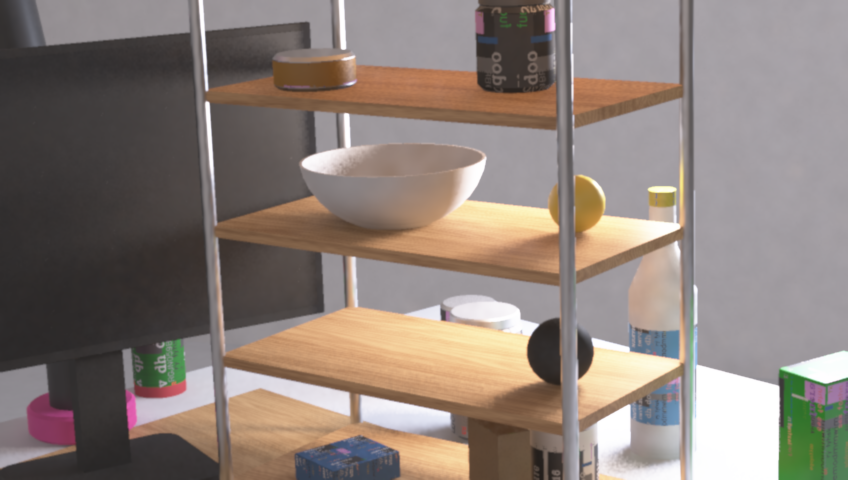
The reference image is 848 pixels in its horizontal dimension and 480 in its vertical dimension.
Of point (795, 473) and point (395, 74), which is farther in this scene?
point (395, 74)

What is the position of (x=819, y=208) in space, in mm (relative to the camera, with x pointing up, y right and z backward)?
(92, 1151, -4950)

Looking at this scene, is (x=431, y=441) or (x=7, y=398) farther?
(x=7, y=398)

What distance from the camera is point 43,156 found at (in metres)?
1.798

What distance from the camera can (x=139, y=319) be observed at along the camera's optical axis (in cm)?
188.7

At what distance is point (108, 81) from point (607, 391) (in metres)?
0.628

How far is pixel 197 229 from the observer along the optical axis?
74.95 inches

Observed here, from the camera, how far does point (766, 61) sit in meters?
4.904

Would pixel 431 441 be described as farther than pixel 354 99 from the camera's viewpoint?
Yes

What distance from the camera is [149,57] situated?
1839 millimetres

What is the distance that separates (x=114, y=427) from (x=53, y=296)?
0.573 ft

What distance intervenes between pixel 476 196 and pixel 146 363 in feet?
10.382

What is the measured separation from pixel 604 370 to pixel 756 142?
3.367 meters

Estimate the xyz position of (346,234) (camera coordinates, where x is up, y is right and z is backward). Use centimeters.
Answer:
(0.6, -7.8, -172.2)

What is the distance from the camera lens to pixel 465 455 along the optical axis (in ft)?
6.240

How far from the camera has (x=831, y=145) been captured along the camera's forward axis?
16.070 feet

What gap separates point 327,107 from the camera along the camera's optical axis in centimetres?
165.9
